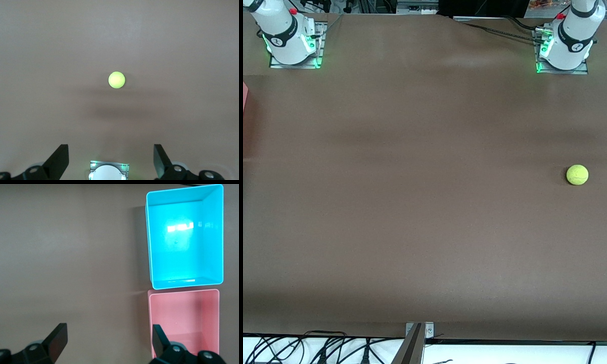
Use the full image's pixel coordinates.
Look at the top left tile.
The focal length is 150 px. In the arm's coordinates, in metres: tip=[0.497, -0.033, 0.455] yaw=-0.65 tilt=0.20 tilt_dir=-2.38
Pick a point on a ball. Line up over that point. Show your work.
Ball: pixel (116, 80)
Spot straight below the gripper: (121, 77)
Error right in the picture: about -0.016 m
Error up in the picture: about -0.010 m
Picture right, in the arm's axes = (cos(yaw), sin(yaw)) = (cos(-0.65), sin(-0.65)) = (0.796, -0.605)
Picture up, in the arm's axes = (-sin(yaw), cos(yaw)) = (0.605, 0.796)
Move = error right * picture right + error up * picture up = -0.016 * (0.796, -0.605) + (-0.010) * (0.605, 0.796) = (-0.019, 0.002) m
Target = tip + move = (0.497, -0.033) + (-0.019, 0.002) = (0.478, -0.031) m
Length of the move = sqrt((-0.019)^2 + 0.002^2) = 0.019 m
Lined up before the move (within 0.02 m)? 0.019 < 0.02, so yes
